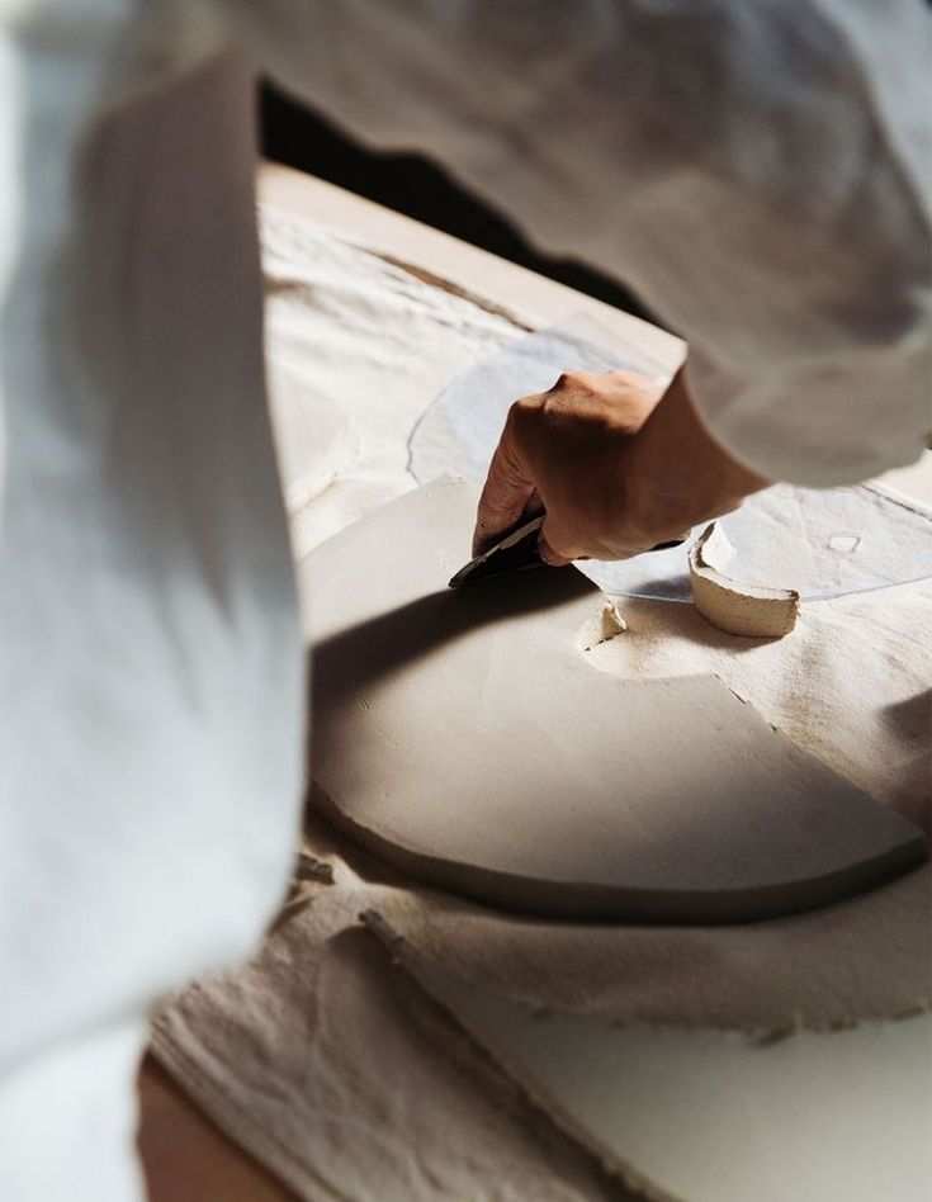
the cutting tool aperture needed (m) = 0.023
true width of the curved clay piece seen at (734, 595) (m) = 0.027
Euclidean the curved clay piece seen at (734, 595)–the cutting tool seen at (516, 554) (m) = 0.118
